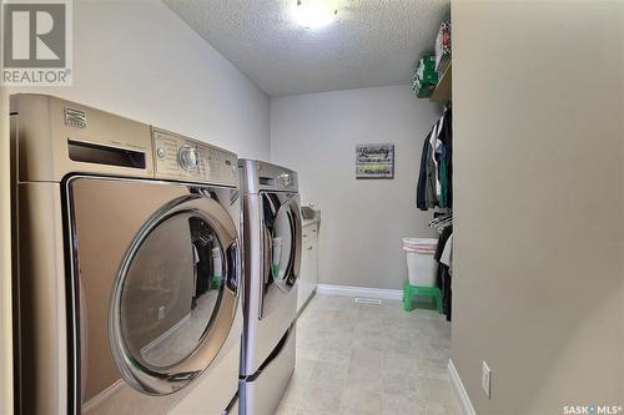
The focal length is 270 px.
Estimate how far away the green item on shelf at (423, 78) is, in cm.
221.1
